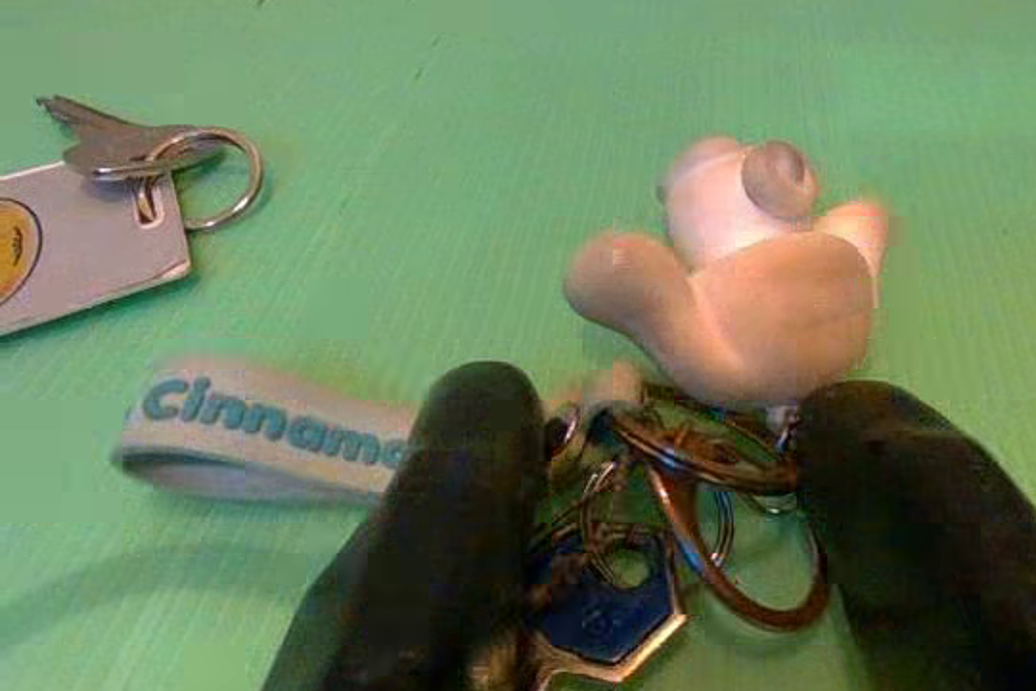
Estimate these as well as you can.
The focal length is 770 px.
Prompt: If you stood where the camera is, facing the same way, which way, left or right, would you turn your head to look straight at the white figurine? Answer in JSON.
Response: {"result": "right"}

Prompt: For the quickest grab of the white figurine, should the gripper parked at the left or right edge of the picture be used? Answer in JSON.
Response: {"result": "right"}

